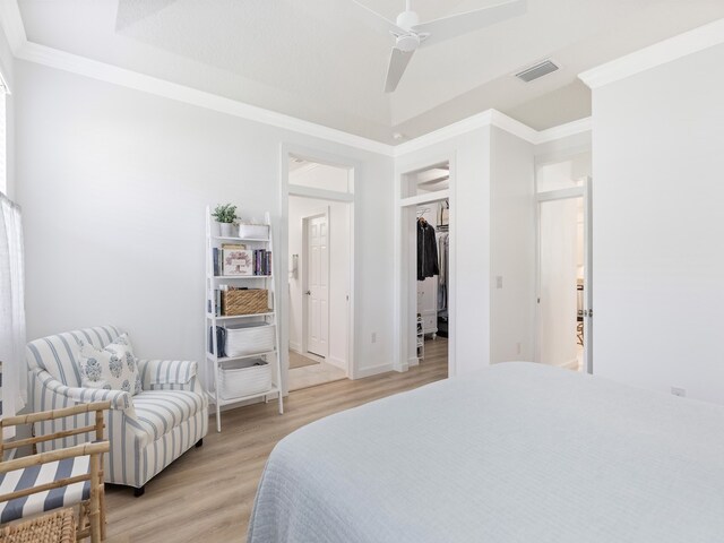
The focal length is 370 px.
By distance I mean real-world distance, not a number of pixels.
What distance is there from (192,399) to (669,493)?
2.42m

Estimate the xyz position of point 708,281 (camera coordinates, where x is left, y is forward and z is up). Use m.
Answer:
(-2.15, 2.28, -0.06)

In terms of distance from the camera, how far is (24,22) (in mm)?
2209

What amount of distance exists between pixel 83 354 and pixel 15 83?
1.81 meters

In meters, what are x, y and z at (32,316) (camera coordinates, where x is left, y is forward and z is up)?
(2.15, 2.40, -0.29)

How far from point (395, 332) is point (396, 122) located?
7.70 feet

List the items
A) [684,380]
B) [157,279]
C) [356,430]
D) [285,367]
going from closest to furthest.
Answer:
1. [356,430]
2. [684,380]
3. [157,279]
4. [285,367]

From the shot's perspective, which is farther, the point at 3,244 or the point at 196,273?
the point at 196,273

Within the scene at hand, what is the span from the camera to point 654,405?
141 centimetres

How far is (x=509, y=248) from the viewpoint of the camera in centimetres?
364

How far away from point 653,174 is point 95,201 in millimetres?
3887

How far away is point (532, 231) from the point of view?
3.90 meters

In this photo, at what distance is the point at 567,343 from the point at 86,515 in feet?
14.8

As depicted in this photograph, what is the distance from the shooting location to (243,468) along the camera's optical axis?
229 cm

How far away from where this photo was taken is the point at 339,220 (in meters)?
4.50

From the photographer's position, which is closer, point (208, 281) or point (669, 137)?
point (669, 137)

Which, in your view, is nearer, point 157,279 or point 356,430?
point 356,430

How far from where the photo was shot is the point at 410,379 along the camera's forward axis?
4.14 meters

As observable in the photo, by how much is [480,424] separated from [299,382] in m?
3.03

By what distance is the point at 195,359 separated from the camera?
3072 millimetres

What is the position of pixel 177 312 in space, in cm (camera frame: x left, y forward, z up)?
(150, 298, -33)

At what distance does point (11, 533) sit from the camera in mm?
1185

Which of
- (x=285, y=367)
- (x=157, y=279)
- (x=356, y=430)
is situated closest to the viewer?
(x=356, y=430)
